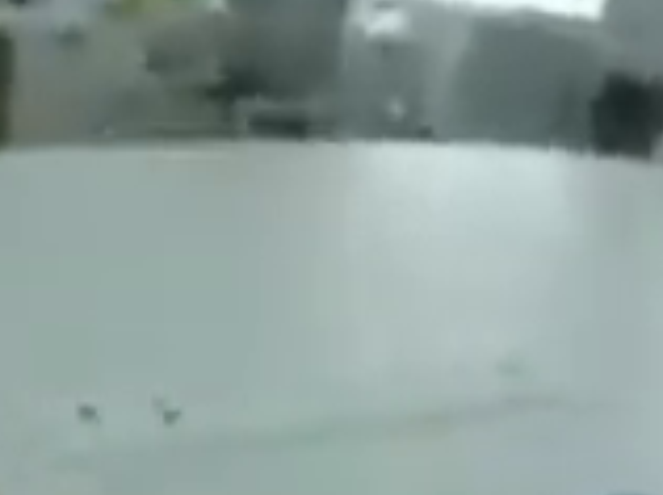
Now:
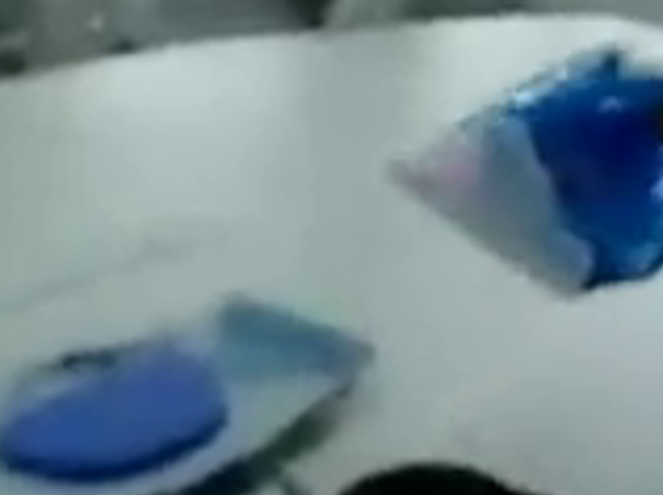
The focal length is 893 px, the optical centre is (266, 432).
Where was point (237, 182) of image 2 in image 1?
[595, 324]
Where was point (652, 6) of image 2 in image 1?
out of view
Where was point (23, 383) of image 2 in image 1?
out of view
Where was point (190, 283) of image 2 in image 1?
[557, 456]
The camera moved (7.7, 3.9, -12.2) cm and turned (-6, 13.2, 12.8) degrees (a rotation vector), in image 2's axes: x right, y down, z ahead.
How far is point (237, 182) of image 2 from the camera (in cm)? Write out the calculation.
Same point in image 1: (595, 324)
Lens distortion: too large to triangulate
Depth by eye: about 66.9 cm
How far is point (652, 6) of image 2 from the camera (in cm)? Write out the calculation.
Same point in image 1: out of view, so can't triangulate
Depth by eye: about 211.8 cm
